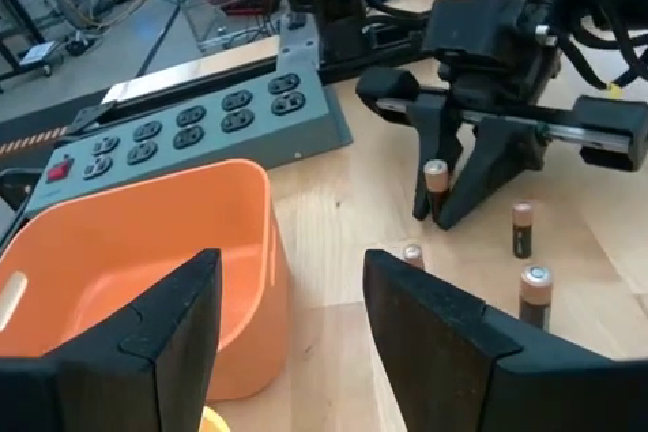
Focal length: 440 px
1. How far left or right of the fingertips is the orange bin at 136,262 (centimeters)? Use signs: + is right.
-11
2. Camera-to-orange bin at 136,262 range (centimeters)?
37
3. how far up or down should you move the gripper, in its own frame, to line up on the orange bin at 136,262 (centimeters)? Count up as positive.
-12
